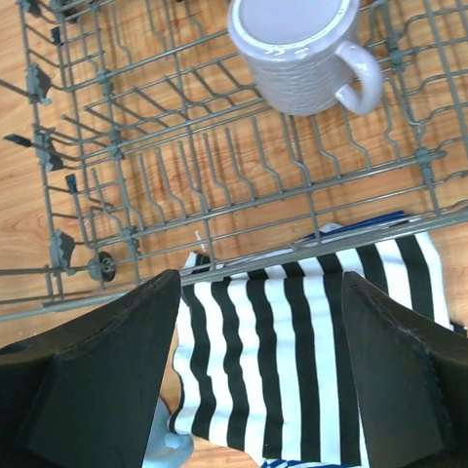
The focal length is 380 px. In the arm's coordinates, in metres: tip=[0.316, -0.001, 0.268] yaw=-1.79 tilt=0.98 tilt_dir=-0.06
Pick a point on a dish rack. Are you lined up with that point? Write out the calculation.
Dish rack: pixel (167, 161)
Spot straight below the gripper: (324, 272)
Error right in the image ≈ -0.184 m
Error up in the image ≈ 0.128 m
Image right, in the arm's axes = (cos(yaw), sin(yaw)) = (cos(-1.79), sin(-1.79)) = (-0.217, -0.976)
Image up, in the arm's axes = (-sin(yaw), cos(yaw)) = (0.976, -0.217)
Move = error right × image right + error up × image up = -0.184 × (-0.217, -0.976) + 0.128 × (0.976, -0.217) = (0.165, 0.152) m
Goal = tip + move = (0.316, -0.001) + (0.165, 0.152) = (0.481, 0.151) m
Distance to move = √(0.165² + 0.152²) = 0.224 m
Lined up (within 0.02 m)? 0.224 ≥ 0.02, so no
